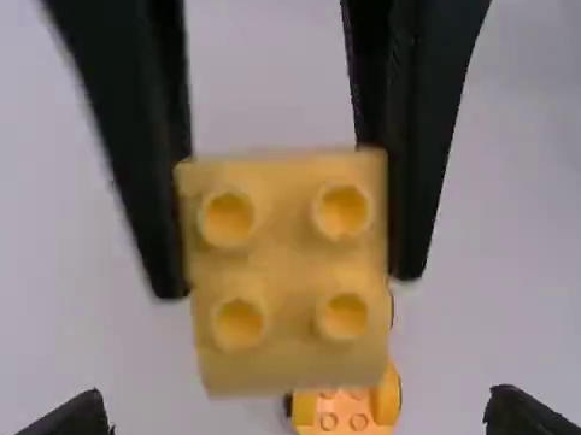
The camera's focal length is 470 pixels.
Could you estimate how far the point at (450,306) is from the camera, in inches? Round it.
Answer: Maybe 12 inches.
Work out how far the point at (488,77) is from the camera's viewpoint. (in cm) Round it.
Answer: The point at (488,77) sits about 39 centimeters away.
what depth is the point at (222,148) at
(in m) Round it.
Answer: Maybe 0.34 meters.
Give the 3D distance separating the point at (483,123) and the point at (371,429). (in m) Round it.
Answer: My estimate is 0.25 meters.
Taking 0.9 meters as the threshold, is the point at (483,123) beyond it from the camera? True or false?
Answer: False
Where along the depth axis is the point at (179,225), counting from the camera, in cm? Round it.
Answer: Looks like 7 centimeters.
